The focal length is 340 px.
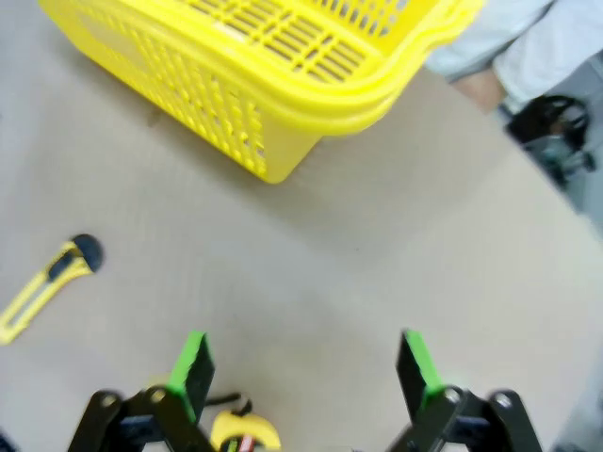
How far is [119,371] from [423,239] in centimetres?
28.9

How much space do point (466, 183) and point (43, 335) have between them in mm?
427

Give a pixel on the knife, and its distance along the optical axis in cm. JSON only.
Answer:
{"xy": [46, 287], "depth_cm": 23.3}

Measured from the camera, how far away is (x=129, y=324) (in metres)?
0.249

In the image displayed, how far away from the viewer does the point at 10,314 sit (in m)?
0.221

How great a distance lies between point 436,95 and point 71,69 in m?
0.396

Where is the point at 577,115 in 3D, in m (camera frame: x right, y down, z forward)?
(1.196, -0.516, 1.072)

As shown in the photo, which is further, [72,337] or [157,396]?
[72,337]

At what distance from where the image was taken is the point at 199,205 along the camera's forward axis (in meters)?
0.273

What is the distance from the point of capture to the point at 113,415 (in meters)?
0.082

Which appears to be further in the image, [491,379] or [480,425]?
[491,379]

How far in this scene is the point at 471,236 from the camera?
306 millimetres

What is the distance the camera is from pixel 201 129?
24.4 centimetres

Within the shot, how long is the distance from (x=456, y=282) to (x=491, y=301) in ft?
0.158

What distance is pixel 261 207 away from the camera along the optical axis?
0.281 meters

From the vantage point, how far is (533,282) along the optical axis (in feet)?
1.020

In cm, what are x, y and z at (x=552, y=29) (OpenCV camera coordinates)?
(28.4, -23.2, 25.9)

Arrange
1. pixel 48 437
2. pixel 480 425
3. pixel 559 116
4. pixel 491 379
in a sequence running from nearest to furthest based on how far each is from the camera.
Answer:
pixel 480 425 < pixel 48 437 < pixel 491 379 < pixel 559 116

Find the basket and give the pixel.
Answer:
(284, 66)
